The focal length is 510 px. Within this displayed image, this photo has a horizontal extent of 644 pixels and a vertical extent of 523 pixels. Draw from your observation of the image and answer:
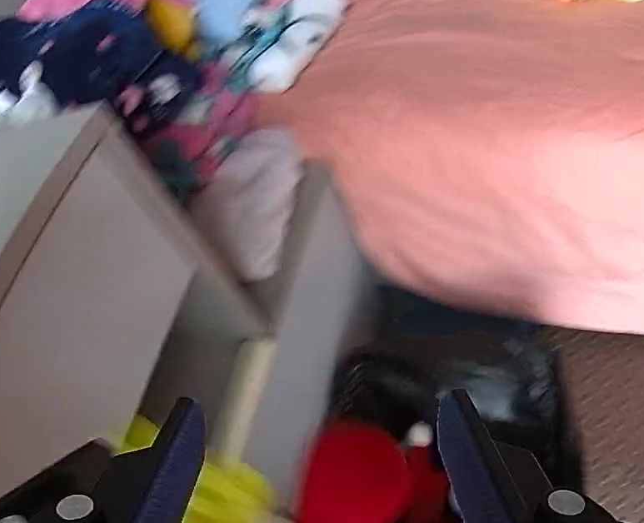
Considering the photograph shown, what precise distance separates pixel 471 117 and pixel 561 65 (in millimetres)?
169

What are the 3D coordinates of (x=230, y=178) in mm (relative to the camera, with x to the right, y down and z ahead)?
(-114, -103, 628)

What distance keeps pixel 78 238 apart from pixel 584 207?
585mm

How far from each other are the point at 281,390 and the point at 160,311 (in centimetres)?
22.2

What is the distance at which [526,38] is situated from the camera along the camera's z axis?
67.0 centimetres

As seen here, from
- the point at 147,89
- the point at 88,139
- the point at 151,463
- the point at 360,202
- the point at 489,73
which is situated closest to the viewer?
the point at 151,463

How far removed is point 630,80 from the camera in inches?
22.38

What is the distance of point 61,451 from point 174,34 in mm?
527

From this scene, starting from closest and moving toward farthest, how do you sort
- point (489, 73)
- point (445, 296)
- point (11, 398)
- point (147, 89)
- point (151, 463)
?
point (151, 463), point (11, 398), point (147, 89), point (489, 73), point (445, 296)

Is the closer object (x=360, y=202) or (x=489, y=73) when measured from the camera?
(x=489, y=73)

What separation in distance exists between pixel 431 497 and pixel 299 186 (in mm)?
483

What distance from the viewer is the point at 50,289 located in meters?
0.283

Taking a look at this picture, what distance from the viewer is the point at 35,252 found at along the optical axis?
272mm

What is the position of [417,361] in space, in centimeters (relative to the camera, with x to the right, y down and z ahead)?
(13.1, 13.5, 68.5)

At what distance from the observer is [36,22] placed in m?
0.554

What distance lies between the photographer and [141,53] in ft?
1.744

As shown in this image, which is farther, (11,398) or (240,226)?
(240,226)

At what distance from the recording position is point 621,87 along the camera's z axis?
56.4cm

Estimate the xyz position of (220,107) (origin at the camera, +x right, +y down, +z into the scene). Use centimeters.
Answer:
(-13.3, -20.2, 64.4)

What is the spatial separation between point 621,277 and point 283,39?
61.4 cm

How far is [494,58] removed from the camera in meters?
0.658

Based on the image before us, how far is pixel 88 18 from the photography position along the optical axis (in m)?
0.515

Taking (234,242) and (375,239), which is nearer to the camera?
(234,242)
